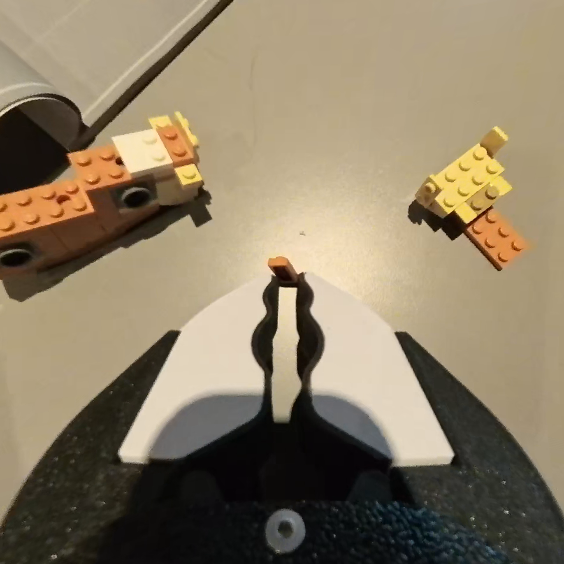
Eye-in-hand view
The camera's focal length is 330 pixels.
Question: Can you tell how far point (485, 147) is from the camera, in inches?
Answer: 5.6 in

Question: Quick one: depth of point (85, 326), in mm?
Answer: 146 mm

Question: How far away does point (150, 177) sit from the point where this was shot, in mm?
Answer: 131 mm

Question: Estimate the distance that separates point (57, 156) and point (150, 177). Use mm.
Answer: 69 mm

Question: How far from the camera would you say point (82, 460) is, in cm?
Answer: 6.1 cm

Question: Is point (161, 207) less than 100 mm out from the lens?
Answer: Nope

